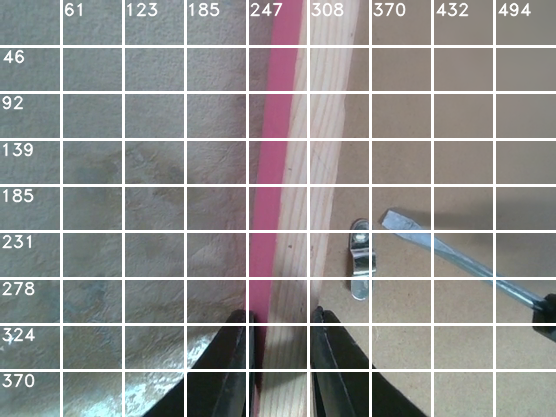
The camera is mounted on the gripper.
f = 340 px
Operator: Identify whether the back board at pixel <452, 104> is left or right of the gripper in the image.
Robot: right
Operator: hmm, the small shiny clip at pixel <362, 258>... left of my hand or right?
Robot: right
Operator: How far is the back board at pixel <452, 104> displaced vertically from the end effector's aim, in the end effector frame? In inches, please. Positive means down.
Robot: -2.2
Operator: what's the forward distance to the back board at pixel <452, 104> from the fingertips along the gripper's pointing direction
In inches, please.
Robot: 1.5
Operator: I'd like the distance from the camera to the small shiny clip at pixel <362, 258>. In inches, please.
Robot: 4.0
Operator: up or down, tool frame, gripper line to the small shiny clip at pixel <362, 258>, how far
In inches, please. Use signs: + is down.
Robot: -0.6
